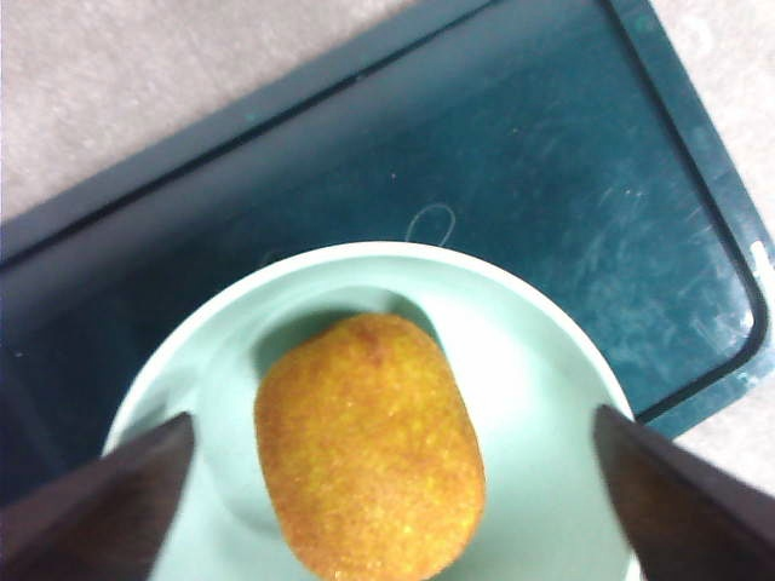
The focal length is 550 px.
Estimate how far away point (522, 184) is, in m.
0.185
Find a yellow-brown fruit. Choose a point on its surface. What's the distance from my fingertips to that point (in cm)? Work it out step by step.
Where the fingertips would meet: pixel (400, 423), depth ≈ 12.3 cm
Yellow-brown fruit: pixel (369, 444), depth ≈ 13.2 cm
Forward = object depth - fingertip depth = 13.2 - 12.3 = 0.9 cm
Right of the fingertips ≈ -0.7 cm
Down from the fingertips ≈ 0.7 cm
Distance = √(forward² + right² + down²) = √(0.9² + (-0.7)² + 0.7²) = 1.3 cm
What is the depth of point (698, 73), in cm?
19.3
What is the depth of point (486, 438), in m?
0.171
